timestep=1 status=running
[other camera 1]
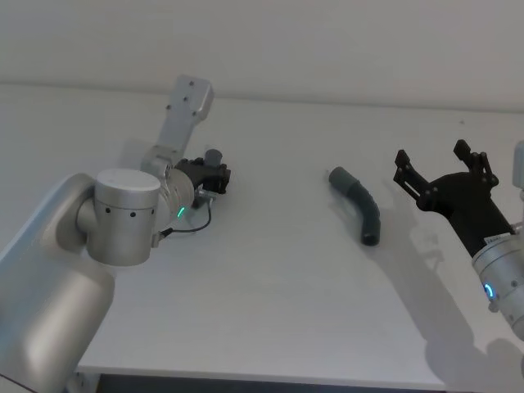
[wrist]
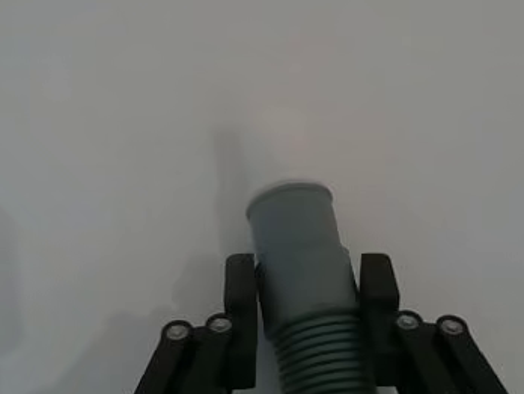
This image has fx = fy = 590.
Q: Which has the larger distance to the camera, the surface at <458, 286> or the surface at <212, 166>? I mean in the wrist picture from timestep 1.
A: the surface at <212, 166>
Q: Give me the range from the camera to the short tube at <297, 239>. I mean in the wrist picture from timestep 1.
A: roughly 16.7 cm
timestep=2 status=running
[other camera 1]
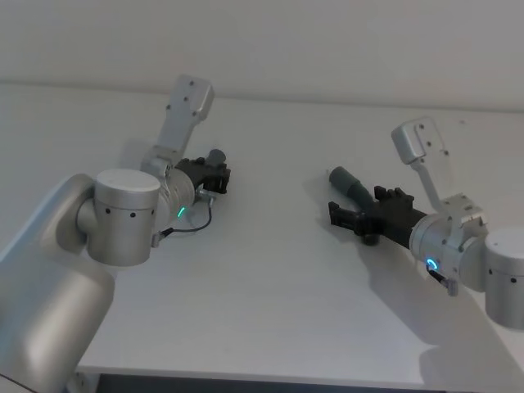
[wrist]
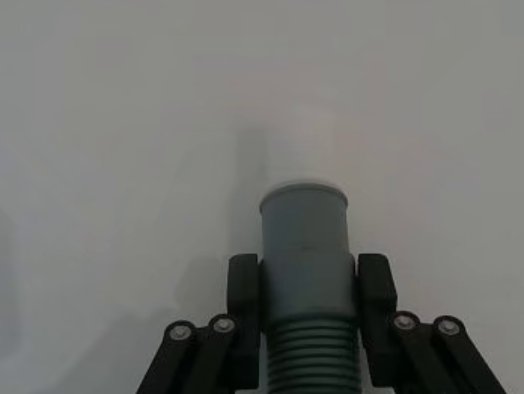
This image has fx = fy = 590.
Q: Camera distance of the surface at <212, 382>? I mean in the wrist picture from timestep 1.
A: roughly 13.8 cm
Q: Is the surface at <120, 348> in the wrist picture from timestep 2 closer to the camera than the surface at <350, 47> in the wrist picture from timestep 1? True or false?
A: true
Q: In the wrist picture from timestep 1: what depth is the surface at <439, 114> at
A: roughly 20.7 cm
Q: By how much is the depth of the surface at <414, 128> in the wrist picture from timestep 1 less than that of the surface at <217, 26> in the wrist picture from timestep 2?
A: 3.9 cm
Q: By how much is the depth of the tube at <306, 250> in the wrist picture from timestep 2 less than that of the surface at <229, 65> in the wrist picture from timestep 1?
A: 6.3 cm
